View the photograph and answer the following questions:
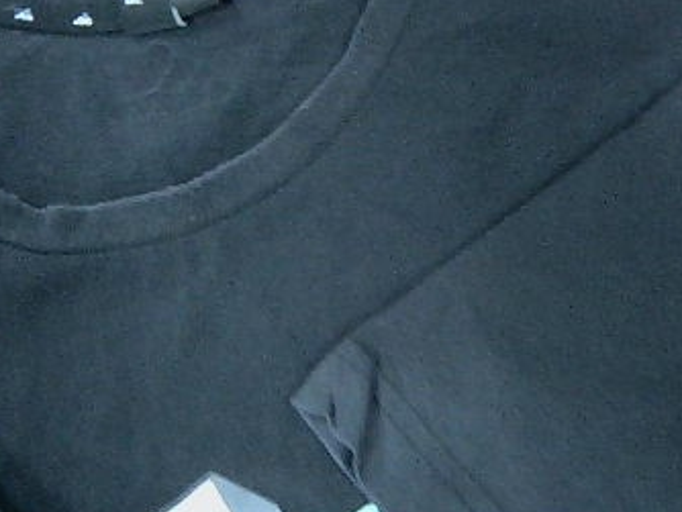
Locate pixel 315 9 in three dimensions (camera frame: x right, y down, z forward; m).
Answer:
(-0.009, -0.087, 0.334)

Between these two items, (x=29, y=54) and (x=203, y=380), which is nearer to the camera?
(x=203, y=380)

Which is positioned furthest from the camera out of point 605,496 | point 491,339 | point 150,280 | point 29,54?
point 29,54

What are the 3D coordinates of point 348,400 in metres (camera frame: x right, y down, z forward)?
(0.002, 0.044, 0.287)

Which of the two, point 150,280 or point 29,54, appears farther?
point 29,54

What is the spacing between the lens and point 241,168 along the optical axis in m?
0.322

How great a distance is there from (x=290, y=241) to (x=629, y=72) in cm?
12.3

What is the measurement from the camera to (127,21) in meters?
0.343

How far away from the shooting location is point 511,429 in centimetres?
27.7

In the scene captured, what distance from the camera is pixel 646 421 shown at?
0.270 metres

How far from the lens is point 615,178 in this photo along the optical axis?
0.962 ft

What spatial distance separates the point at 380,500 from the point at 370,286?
67 mm

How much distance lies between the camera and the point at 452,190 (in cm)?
30.4

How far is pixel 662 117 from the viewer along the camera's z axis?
0.969 feet

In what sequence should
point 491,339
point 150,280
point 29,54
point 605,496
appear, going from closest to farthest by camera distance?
point 605,496, point 491,339, point 150,280, point 29,54

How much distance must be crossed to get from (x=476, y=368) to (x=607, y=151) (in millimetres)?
80

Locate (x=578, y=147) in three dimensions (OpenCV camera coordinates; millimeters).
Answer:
(76, -35, 300)

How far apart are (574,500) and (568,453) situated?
0.044ft

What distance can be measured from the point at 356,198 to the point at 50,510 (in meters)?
0.140

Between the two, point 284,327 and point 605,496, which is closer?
point 605,496

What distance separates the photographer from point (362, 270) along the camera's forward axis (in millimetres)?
303

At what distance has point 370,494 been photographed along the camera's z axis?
0.280m
